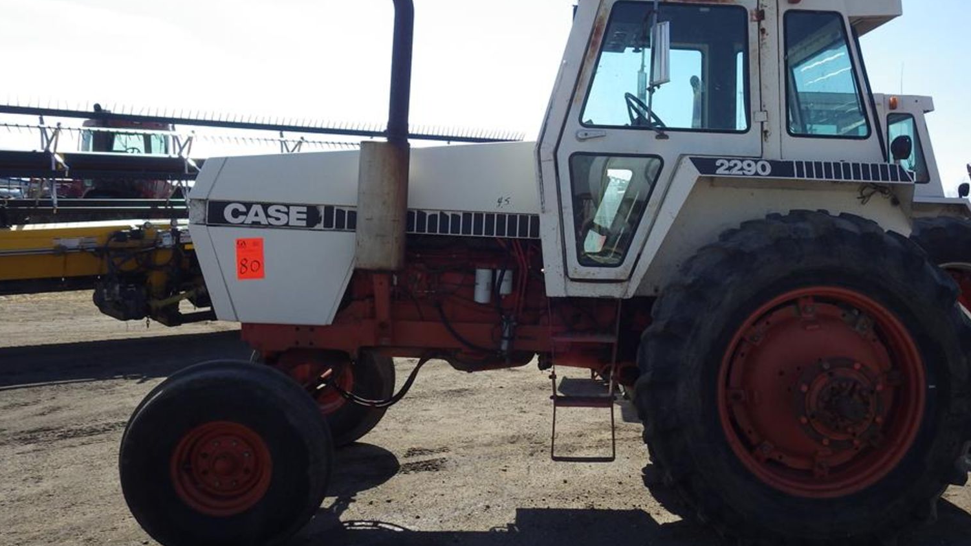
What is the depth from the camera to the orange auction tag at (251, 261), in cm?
398.8
